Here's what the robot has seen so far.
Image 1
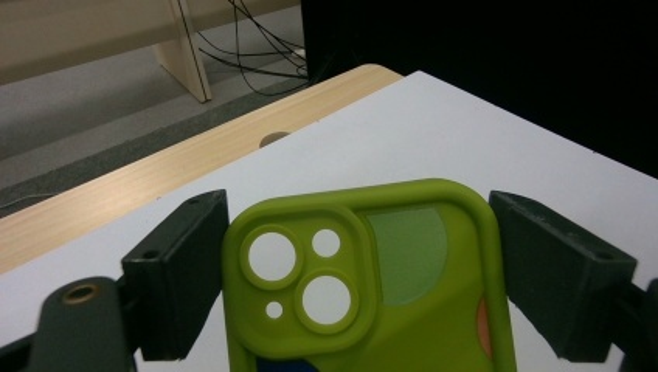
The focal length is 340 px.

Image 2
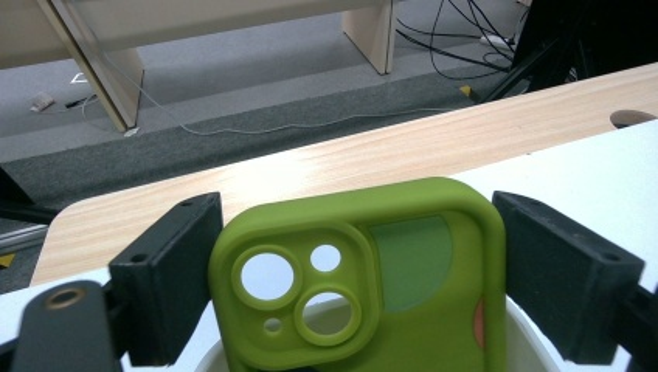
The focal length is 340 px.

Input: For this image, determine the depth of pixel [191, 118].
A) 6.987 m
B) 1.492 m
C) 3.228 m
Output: B) 1.492 m
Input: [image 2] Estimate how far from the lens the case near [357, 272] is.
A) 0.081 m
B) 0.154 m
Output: A) 0.081 m
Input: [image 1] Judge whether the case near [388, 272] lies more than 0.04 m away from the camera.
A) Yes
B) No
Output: A) Yes
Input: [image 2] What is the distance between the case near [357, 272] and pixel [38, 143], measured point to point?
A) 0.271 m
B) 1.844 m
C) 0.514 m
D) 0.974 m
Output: B) 1.844 m
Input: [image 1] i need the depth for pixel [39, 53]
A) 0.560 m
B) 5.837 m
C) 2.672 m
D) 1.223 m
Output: D) 1.223 m
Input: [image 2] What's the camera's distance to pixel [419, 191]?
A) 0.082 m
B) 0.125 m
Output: A) 0.082 m
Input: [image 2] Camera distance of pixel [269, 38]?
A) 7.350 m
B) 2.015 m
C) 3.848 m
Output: B) 2.015 m
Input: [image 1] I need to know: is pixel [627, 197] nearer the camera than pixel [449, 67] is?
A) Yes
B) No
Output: A) Yes
